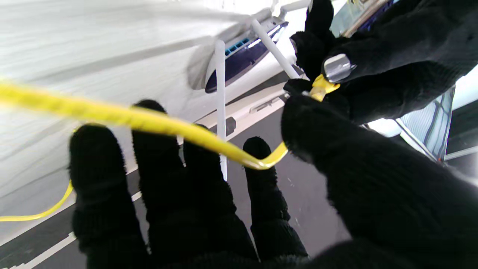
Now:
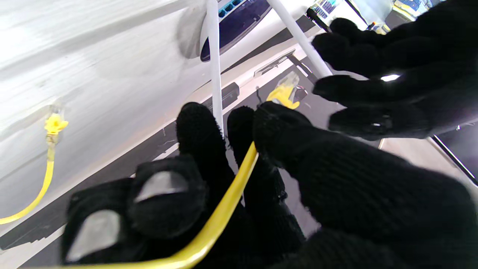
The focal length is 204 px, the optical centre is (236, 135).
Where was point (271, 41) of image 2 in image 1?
[265, 83]
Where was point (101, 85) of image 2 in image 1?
[117, 103]
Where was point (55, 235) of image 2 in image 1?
[36, 261]
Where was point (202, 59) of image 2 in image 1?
[207, 91]
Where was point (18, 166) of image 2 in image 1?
[24, 175]
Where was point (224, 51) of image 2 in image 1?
[228, 84]
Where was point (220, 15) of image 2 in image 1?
[226, 53]
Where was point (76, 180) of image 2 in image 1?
[69, 202]
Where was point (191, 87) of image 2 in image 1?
[191, 118]
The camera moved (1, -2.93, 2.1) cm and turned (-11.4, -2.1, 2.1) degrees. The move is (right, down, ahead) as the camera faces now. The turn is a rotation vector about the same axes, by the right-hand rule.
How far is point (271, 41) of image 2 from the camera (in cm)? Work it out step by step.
In image 1: (265, 83)
Lens distortion: small
Corrected for the turn = (265, 83) rotated by (11.4, 2.1, -2.1) degrees = (272, 35)
Parallax in y = 35 − 41 = -6 px, too small to triangulate
Depth ≈ 71.3 cm
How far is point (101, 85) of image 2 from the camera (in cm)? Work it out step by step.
In image 1: (117, 103)
Lens distortion: small
Corrected for the turn = (117, 103) rotated by (11.4, 2.1, -2.1) degrees = (119, 65)
Parallax in y = 65 − 85 = -20 px
Pixels from centre = 65 − 135 = -70 px
Depth = (focal length × move down − pixels from centre × move ahead) ÷ parallax = (204 × (-2.93) − (-70) × 2.1) ÷ (-20) = (-597.72 − (-147)) ÷ (-20) = -450.72 ÷ (-20) = 22.5 cm
